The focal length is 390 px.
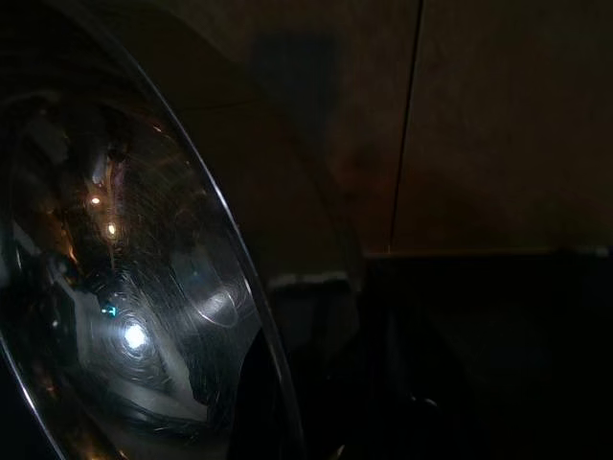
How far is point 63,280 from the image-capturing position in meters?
0.16

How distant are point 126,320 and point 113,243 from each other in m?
0.03

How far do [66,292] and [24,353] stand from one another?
0.107 ft

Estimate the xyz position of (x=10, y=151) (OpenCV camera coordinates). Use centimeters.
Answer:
(-10.5, -2.5, 13.6)

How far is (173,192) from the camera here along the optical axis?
4.89 inches

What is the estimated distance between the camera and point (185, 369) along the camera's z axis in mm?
151

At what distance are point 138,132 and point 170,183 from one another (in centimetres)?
1.8

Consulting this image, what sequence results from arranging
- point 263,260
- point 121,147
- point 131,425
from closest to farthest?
point 263,260, point 121,147, point 131,425

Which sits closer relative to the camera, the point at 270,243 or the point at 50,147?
the point at 270,243

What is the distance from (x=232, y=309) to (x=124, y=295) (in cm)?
5.7

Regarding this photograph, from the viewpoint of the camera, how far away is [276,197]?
0.07 metres

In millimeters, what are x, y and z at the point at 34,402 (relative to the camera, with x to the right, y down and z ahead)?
(-117, 77, 166)

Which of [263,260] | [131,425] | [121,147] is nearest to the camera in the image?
[263,260]

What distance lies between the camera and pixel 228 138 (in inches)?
2.54

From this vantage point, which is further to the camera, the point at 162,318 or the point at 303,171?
the point at 162,318

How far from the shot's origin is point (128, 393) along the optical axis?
0.17 m

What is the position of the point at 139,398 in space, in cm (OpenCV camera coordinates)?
(-7.1, 7.5, 16.5)

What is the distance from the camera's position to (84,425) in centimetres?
17.0

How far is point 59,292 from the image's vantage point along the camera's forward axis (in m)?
0.17

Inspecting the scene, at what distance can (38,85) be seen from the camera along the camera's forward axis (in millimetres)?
115

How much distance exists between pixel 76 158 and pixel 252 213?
0.346 ft

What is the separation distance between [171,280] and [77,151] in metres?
0.06

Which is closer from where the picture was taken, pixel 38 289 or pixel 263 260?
pixel 263 260
